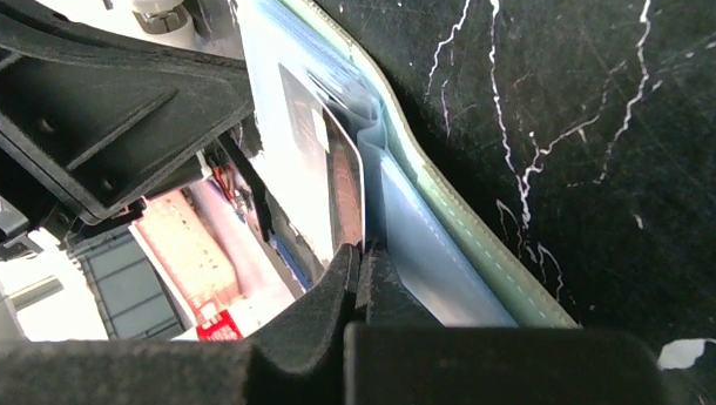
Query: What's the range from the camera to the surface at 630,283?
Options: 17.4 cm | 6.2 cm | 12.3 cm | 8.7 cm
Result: 8.7 cm
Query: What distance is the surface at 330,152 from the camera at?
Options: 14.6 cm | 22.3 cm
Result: 14.6 cm
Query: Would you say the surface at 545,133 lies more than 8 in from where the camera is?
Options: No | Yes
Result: No
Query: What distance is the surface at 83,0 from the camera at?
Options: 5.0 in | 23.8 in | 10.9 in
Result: 23.8 in
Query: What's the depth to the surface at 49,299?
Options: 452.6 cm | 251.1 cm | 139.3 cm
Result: 251.1 cm
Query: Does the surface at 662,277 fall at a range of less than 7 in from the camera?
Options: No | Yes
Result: Yes
